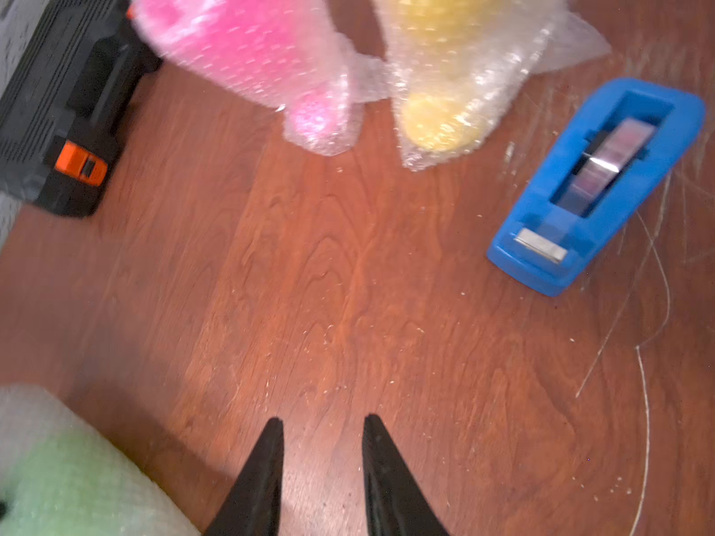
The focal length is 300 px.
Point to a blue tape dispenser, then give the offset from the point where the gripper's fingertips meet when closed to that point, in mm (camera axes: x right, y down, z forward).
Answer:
(597, 185), offset (140, -94, 90)

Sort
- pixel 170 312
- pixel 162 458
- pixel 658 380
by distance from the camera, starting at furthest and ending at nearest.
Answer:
pixel 170 312
pixel 162 458
pixel 658 380

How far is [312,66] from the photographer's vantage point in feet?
0.736

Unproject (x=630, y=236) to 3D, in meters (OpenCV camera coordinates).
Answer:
(0.174, -0.019, 0.211)

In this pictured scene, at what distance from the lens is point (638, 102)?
0.620ft

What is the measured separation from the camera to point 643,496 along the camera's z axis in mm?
182

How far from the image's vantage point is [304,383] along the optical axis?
0.252 metres

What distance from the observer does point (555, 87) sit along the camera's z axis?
0.802 ft

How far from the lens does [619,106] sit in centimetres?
19.4

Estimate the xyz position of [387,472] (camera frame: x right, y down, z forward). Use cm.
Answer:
(0.7, 4.8, 7.7)

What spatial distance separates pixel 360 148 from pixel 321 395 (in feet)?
0.691

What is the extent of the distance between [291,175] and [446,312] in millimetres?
195

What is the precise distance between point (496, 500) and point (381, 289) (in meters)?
0.146

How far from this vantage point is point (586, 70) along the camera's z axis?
0.790 ft

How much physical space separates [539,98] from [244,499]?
0.299 metres

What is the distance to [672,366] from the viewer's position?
19.1cm

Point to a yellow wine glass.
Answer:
[444, 99]

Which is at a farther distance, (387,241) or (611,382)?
(387,241)

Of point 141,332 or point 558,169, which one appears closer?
point 558,169

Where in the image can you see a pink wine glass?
(262, 51)
